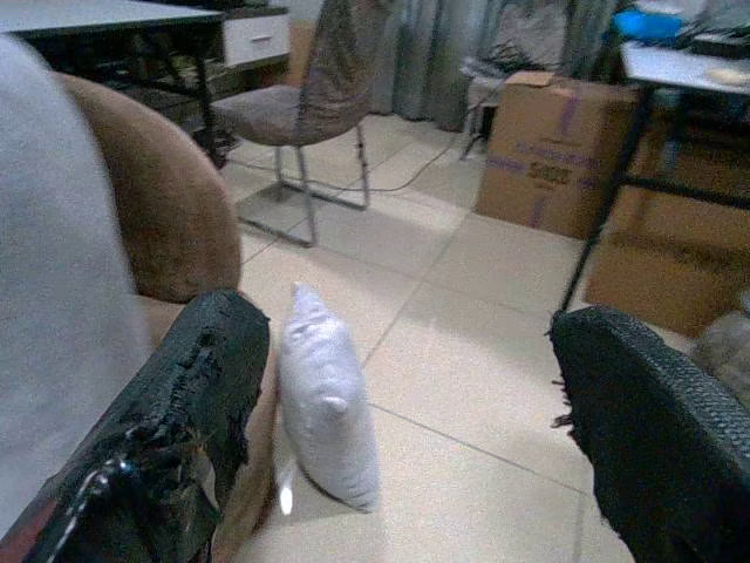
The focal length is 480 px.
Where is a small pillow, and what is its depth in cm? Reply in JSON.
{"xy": [321, 380], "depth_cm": 69.1}
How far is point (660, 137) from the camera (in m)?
1.13
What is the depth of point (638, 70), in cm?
103.9
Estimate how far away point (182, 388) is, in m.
0.07
